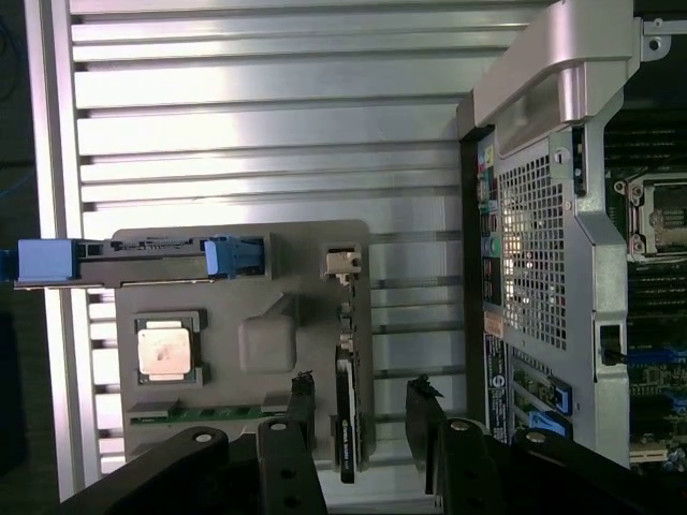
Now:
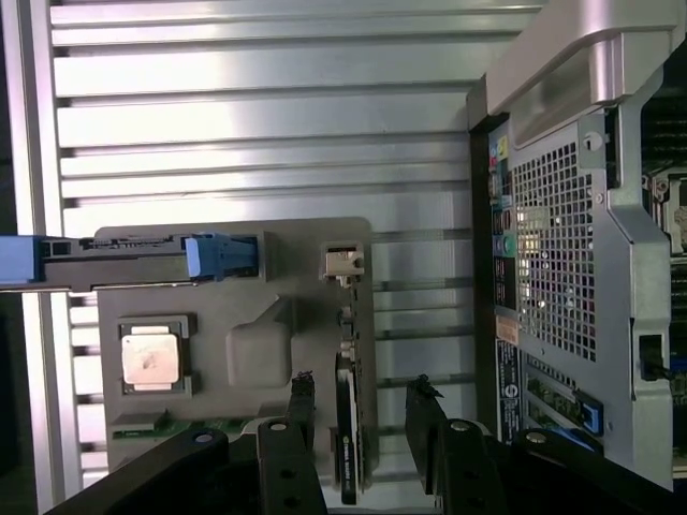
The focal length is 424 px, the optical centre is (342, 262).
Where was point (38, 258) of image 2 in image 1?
[75, 258]
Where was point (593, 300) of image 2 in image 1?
[564, 296]
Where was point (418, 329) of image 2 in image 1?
[412, 324]
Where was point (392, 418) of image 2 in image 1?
[388, 407]
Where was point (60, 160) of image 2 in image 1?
[80, 167]
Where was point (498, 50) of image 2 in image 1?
[487, 65]
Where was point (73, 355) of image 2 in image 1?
[92, 348]
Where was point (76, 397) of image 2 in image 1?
[95, 387]
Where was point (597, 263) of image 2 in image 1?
[566, 262]
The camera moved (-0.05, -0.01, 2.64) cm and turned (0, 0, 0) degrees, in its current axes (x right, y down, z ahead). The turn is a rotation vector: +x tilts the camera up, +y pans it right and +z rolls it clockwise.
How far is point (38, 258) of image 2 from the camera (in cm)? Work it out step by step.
Same point in image 1: (75, 258)
Lens distortion: small
Without the rotation = (75, 258) rotated by (0, 0, 0) degrees = (75, 258)
Parallax in x = 75 - 38 = 37 px
Pixels from centre = 75 - 342 = -267 px
Depth = (focal length * move right - pixels from centre * move ahead) / parallax = (424 * (-0.05) - (-267) * 2.64) / 37 = (-21.2 - (-704.88)) / 37 = 683.68 / 37 = 18.5 cm
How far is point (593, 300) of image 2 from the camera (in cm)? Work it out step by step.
Same point in image 1: (564, 296)
Lens distortion: small
Without the rotation = (564, 296) rotated by (0, 0, 0) degrees = (564, 296)
Parallax in x = 564 - 593 = -29 px
Pixels from centre = 564 - 342 = 222 px
Depth = (focal length * move right - pixels from centre * move ahead) / parallax = (424 * (-0.05) - 222 * 2.64) / (-29) = (-21.2 - 586.08) / (-29) = -607.28 / (-29) = 20.9 cm
